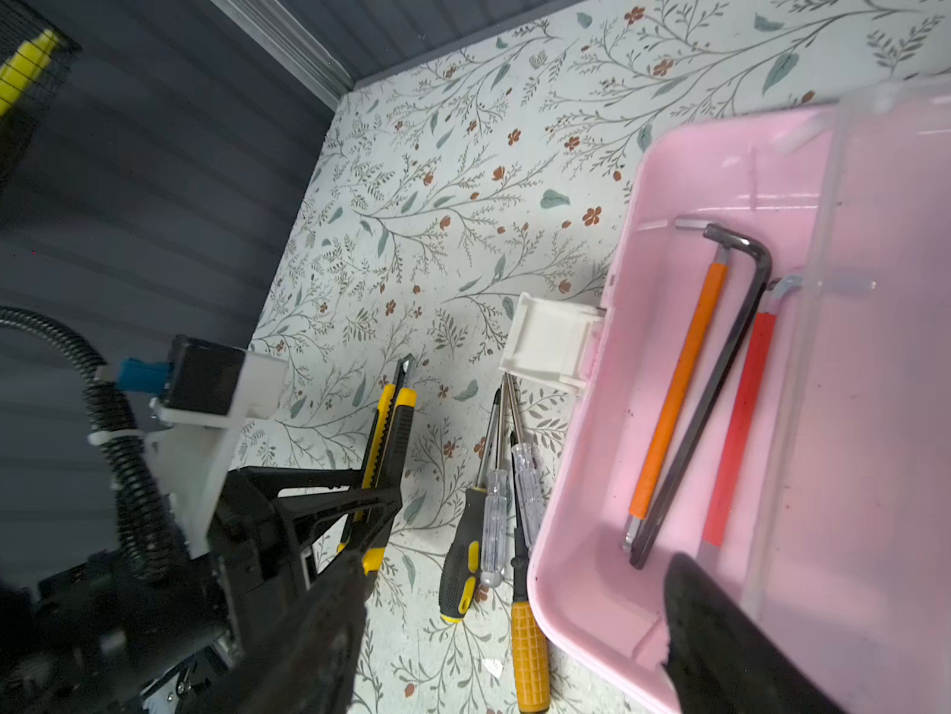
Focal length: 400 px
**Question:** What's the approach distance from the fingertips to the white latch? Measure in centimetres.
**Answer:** 15.8

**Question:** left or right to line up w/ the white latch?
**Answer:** right

